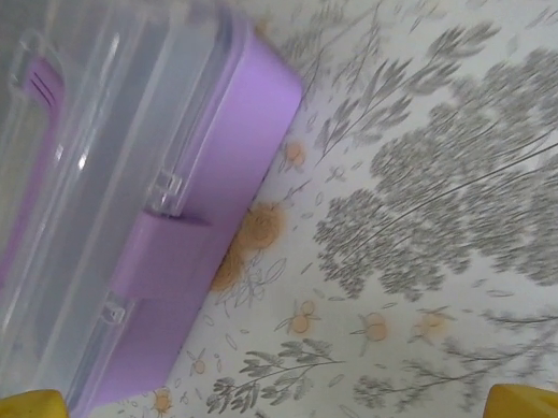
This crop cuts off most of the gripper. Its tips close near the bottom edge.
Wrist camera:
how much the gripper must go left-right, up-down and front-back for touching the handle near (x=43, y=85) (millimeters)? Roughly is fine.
left by 115, up by 58 and forward by 155
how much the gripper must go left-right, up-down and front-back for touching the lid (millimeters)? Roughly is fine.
left by 82, up by 60 and forward by 138
